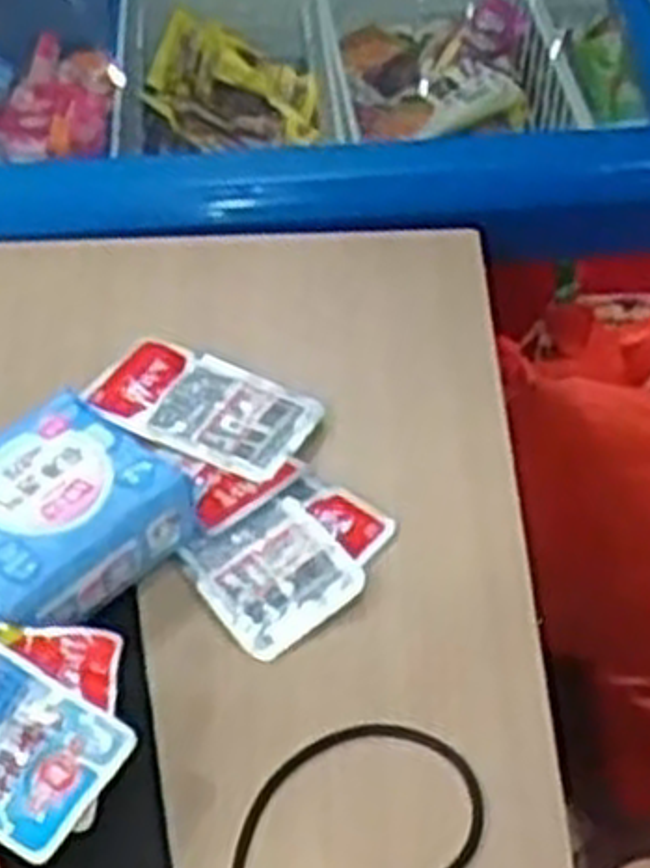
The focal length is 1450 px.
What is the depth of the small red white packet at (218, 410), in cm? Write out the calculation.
Edge pixels: (98, 374), (299, 457)
Physical size: about 11.9 cm
Apparent size = sqrt((299 - 98)^2 + (457 - 374)^2) = 217 px
Depth = focal length * physical size / apparent size = 1450 * 11.9 / 217 = 79.5 cm
